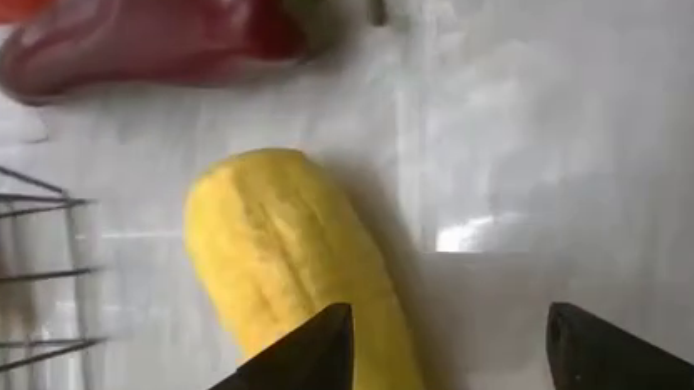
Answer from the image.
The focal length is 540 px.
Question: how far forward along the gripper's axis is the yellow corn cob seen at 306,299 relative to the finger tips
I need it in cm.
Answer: roughly 2.1 cm

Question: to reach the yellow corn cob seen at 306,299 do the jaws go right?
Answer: no

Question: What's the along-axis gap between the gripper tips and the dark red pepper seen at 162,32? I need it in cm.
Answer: roughly 5.0 cm

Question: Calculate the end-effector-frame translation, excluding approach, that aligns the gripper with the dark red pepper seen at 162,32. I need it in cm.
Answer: left 7.1 cm / up 5.8 cm

